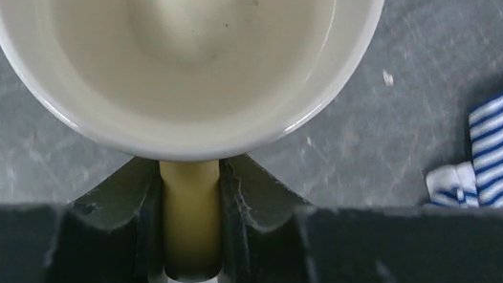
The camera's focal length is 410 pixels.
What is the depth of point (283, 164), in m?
0.27
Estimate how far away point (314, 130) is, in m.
0.27
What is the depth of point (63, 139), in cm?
24.6
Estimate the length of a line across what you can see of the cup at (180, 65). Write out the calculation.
True size ~ 6.9 cm
Edge pixels: (11, 65), (356, 65)
Size in the image = 356 - 11 = 345 px
